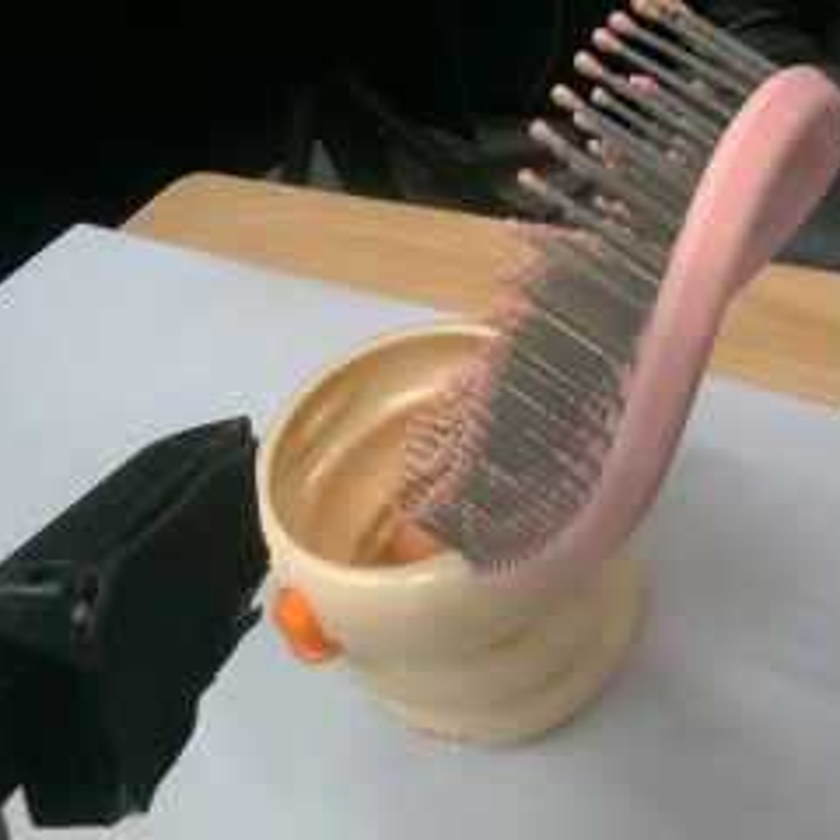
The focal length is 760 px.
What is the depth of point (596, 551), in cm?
10.1
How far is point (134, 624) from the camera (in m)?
0.067
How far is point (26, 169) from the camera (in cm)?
106.1
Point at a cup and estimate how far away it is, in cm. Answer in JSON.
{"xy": [481, 663], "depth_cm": 19.2}
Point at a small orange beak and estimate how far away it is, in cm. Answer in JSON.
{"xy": [295, 621], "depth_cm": 17.8}
